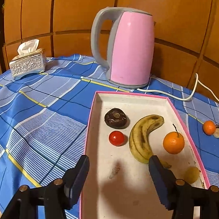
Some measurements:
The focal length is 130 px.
Can you tell how far the small tomato at (116, 138) is from the camera? Approx. 19.9 cm.
Can you tell how far the banana at (143, 137) is from the camera? Approx. 19.6 cm.
Can you tell how far the spot at pixel (79, 122) is from the camera? Approx. 25.6 cm.
Can you tell how far the spot at pixel (154, 197) is from the camera? Approx. 13.7 cm.
